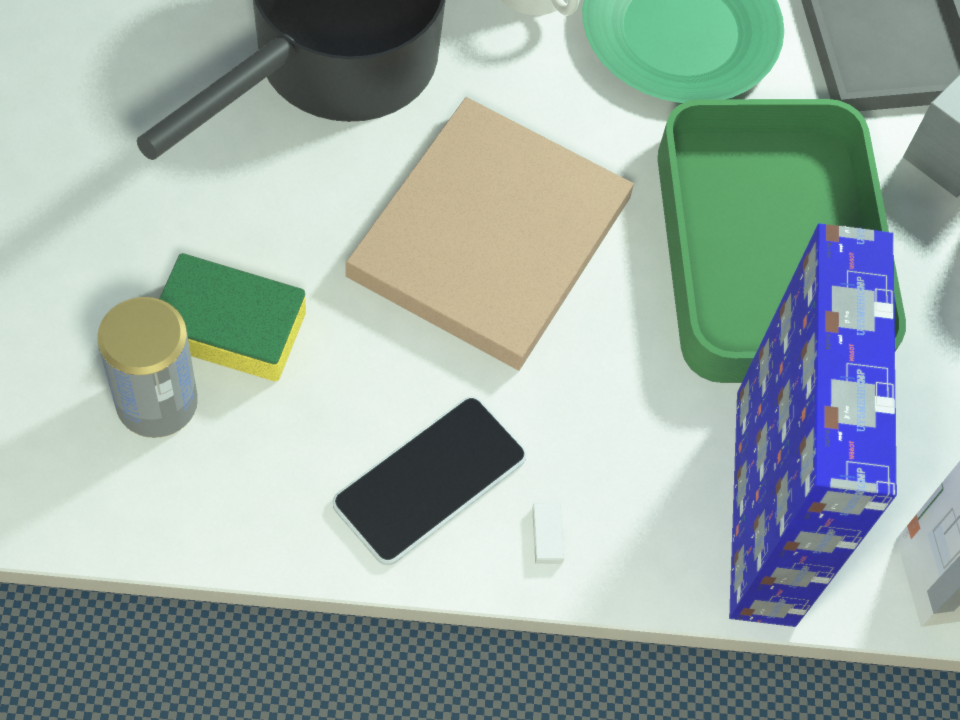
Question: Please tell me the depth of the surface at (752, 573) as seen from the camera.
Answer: around 1.26 metres

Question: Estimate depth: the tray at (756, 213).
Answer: around 1.50 metres

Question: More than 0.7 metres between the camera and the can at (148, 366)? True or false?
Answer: true

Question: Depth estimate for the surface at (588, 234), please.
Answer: around 1.45 metres

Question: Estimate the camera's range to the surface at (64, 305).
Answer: around 1.41 metres

